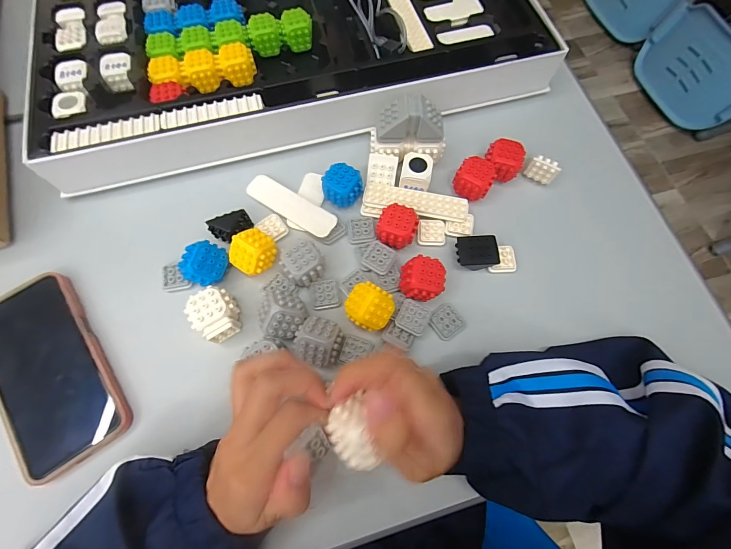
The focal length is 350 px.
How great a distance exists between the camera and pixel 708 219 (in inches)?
42.77

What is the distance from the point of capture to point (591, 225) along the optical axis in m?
0.361

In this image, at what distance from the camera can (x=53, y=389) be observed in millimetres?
294

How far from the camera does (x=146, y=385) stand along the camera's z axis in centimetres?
30.7

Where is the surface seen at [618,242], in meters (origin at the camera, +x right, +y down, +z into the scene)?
(0.257, -0.032, 0.353)

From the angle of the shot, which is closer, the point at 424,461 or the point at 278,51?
the point at 424,461

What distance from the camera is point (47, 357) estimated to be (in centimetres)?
30.0

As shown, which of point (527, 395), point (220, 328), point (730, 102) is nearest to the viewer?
point (527, 395)

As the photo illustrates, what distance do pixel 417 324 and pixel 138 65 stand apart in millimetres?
393

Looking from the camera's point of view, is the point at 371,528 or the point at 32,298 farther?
the point at 32,298

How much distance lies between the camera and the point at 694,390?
0.795ft

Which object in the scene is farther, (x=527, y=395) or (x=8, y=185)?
(x=8, y=185)

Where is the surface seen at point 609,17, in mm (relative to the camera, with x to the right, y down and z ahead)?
(919, -970, 1310)

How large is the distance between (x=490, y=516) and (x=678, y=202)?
1.220 metres

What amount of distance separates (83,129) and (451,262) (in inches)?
14.77

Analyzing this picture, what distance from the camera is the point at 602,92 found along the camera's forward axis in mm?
1260

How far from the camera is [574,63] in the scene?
4.134ft

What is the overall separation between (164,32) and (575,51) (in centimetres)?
142.2

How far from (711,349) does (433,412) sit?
1.072 feet

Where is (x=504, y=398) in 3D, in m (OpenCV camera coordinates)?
(0.101, 0.090, 0.252)

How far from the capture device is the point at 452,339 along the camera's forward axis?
1.044 ft

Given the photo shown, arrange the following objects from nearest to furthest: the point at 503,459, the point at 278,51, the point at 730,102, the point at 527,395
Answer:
the point at 503,459
the point at 527,395
the point at 278,51
the point at 730,102

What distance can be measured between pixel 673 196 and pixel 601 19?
0.769m
